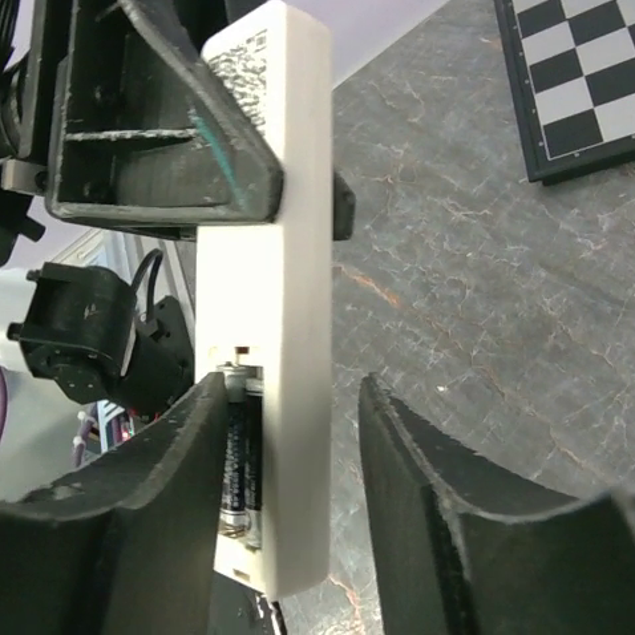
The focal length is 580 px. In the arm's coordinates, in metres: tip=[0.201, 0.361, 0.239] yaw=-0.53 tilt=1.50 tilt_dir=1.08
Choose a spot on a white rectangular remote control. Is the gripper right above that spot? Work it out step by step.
White rectangular remote control: pixel (284, 263)
Going straight down, the gripper lands at: (293, 382)
Gap right in the image ≈ 0.010 m
Gap up in the image ≈ 0.018 m
Image right, in the arm's axes = (cos(yaw), sin(yaw)) = (cos(-0.53), sin(-0.53)) = (0.863, -0.506)
Image up, in the arm's axes = (-sin(yaw), cos(yaw)) = (0.506, 0.863)
Move = gap right × image right + gap up × image up = 0.010 × (0.863, -0.506) + 0.018 × (0.506, 0.863) = (0.018, 0.010) m
Target = tip + move = (0.201, 0.361) + (0.018, 0.010) = (0.219, 0.371) m
Distance to move = √(0.018² + 0.010²) = 0.021 m
Lined up (within 0.02 m)? 0.021 ≥ 0.02, so no
